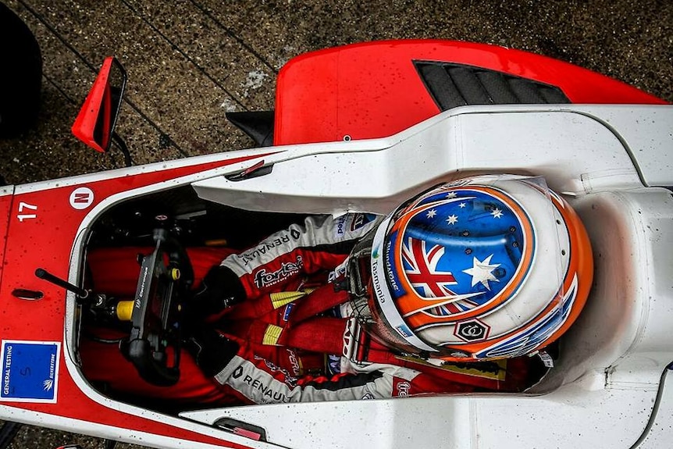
Prompt: Give your best guess for how wide the racing helmet is. [centimeters] Digits only.
Response: 25

Prompt: Which is farther out, the driver or the racing glove near (216, 293)?
Response: racing glove

Prompt: So which is further, the racing helmet or the red racing suit near (297, 333)?
Response: red racing suit

